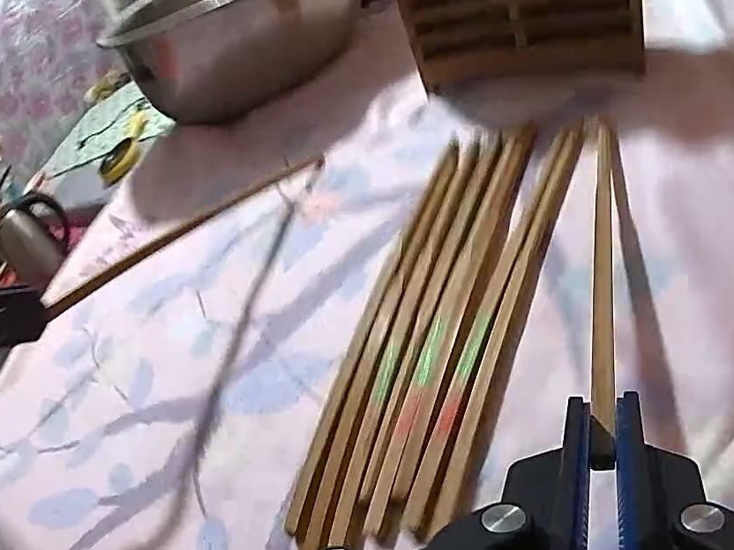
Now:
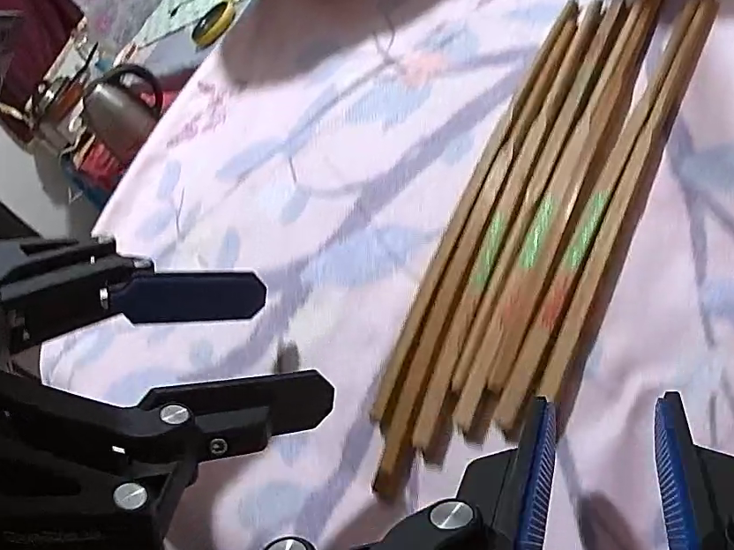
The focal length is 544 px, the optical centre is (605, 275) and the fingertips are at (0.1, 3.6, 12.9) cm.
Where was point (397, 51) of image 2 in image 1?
[295, 190]
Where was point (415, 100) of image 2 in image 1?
[314, 236]
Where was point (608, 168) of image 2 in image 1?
[490, 290]
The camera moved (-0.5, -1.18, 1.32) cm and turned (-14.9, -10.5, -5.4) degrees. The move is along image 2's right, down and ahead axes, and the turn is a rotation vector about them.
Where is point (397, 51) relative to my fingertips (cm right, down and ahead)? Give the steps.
In image 1: (295, 190)
Lens distortion: too large to triangulate
Depth ≈ 26.1 cm
Right of the camera ≈ -11.2 cm
Down from the camera ≈ -12.1 cm
From the fingertips = (right, down, depth) - fingertips = (-11.2, -12.1, 26.1) - (0.1, 3.6, 12.9) = (-11.3, -15.7, 13.2) cm
Would the fingertips close on that exact spot? no
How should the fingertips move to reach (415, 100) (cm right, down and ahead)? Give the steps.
In image 1: (314, 236)
Lens distortion: too large to triangulate
Depth ≈ 23.4 cm
Right of the camera ≈ -8.8 cm
Down from the camera ≈ -8.2 cm
From the fingertips = (right, down, depth) - fingertips = (-8.8, -8.2, 23.4) - (0.1, 3.6, 12.9) = (-8.9, -11.8, 10.5) cm
Would the fingertips close on that exact spot? no
